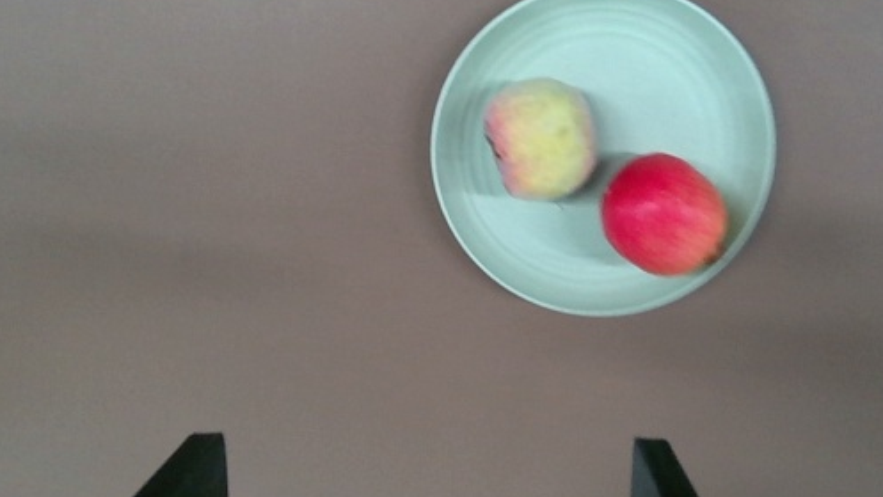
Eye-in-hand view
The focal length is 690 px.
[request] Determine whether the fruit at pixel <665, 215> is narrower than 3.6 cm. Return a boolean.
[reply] False
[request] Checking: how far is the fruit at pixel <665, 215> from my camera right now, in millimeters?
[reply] 409 mm
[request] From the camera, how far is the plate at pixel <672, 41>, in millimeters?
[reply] 453 mm
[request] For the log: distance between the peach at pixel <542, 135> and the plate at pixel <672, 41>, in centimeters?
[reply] 12.5 cm
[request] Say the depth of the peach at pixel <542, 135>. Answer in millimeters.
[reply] 399 mm
